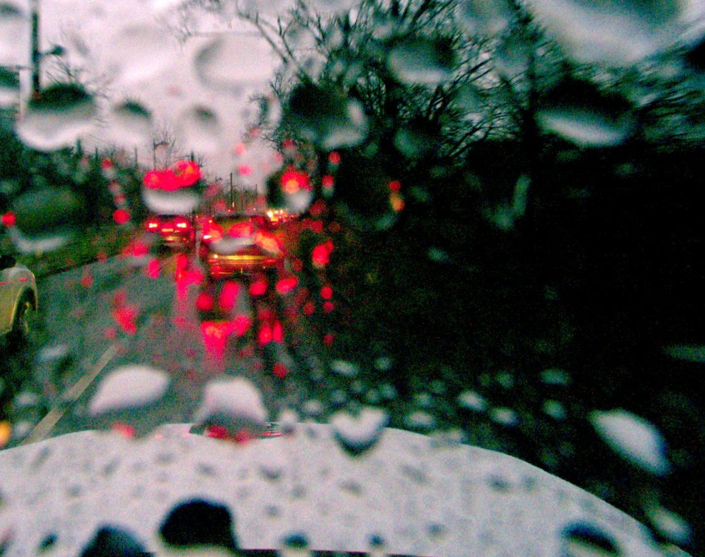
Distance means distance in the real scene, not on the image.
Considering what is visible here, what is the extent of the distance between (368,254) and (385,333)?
22.6ft

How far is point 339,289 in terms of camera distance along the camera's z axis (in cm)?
1068

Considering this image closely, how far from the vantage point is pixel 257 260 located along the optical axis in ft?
36.6

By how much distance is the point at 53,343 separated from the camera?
618cm

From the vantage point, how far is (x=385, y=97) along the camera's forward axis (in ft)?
49.9

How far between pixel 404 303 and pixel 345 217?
15584 mm

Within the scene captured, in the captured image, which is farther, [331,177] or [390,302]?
[331,177]

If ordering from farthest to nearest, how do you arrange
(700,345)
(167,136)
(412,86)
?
(167,136) → (412,86) → (700,345)

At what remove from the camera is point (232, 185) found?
35.8 feet

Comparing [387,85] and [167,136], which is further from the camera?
[167,136]

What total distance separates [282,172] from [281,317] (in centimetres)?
286

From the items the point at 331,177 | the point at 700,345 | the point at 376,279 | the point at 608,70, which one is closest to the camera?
the point at 700,345

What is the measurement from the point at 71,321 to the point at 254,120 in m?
28.0

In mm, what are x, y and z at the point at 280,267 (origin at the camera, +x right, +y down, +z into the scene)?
(-1472, -205, 11279)

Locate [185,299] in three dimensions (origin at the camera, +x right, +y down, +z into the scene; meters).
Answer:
(-3.34, 0.46, 10.83)

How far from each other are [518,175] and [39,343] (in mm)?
11565

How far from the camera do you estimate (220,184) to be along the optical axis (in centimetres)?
1104

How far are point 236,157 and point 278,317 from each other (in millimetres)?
3304

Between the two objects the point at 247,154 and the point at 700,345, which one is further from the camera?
the point at 247,154

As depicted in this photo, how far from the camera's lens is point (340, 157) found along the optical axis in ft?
88.6

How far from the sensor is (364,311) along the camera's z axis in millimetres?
8303

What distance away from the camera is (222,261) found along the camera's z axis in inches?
435

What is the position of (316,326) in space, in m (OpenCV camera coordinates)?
(-0.76, 0.93, 11.24)
